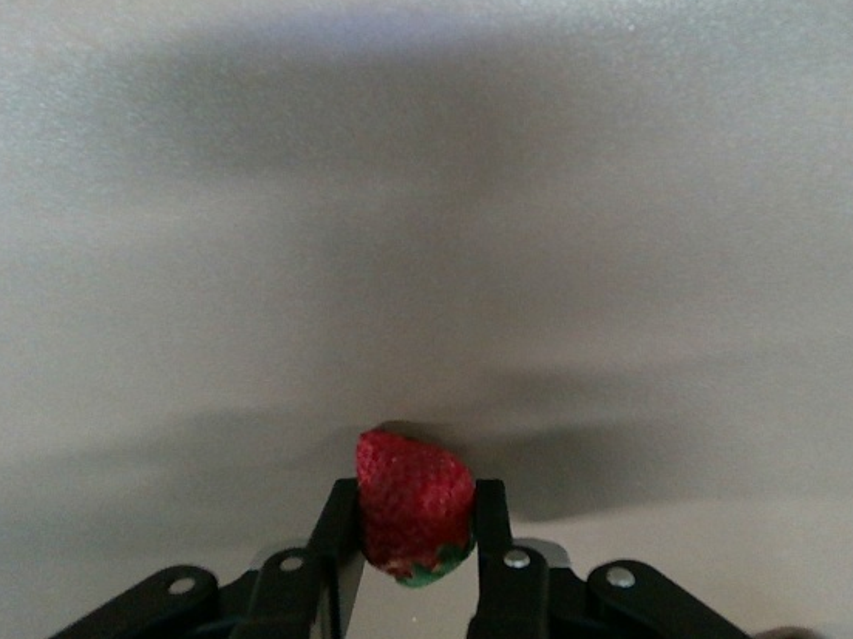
How wide is the strawberry at 414,514 from the gripper's point of view (cm)?
2.7cm, roughly.
Along the viewing direction, how far away is the strawberry at 414,514 (cm)?
Maybe 14.0cm.
